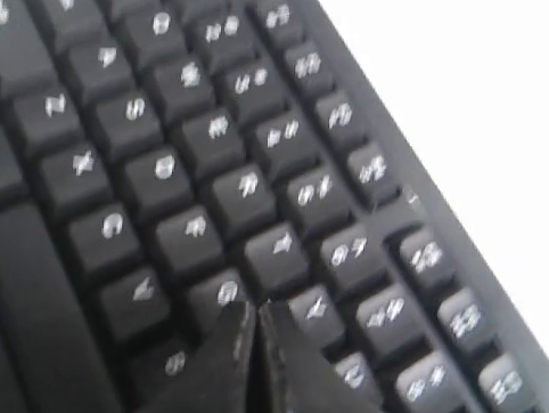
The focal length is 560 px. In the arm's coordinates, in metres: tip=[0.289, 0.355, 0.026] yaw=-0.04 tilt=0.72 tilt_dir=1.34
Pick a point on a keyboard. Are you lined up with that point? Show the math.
Keyboard: at (131, 148)
Where the gripper would land if lowered vertically: (240, 377)
Offset right in the image ~ -0.031 m
Offset up in the image ~ 0.061 m
Image right, in the arm's axes = (cos(yaw), sin(yaw)) = (cos(-0.04), sin(-0.04)) = (0.999, -0.040)
Image up, in the arm's axes = (-sin(yaw), cos(yaw)) = (0.040, 0.999)
Move = offset right * image right + offset up * image up = -0.031 * (0.999, -0.040) + 0.061 * (0.040, 0.999) = (-0.029, 0.062) m
Target = tip + move = (0.289, 0.355) + (-0.029, 0.062) = (0.260, 0.417) m
Distance to move = sqrt((-0.029)**2 + 0.062**2) = 0.068 m
Lined up (within 0.02 m)? 0.068 >= 0.02, so no
